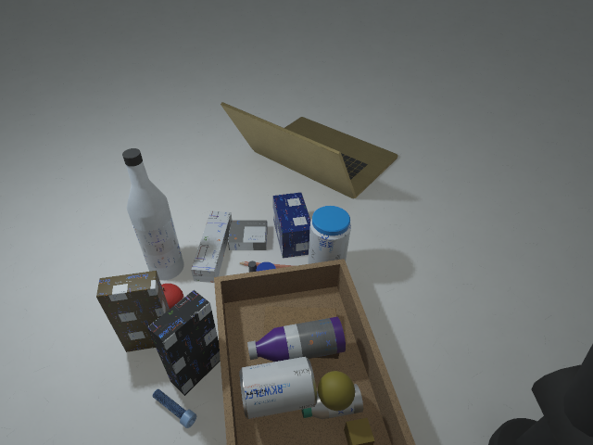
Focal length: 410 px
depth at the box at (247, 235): 92.8 centimetres
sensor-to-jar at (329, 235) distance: 77.8 centimetres
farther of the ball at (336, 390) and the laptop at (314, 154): The laptop
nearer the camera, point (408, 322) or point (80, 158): Point (408, 322)
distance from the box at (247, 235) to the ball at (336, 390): 42.6 centimetres
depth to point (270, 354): 67.9 centimetres
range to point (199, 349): 65.5 centimetres
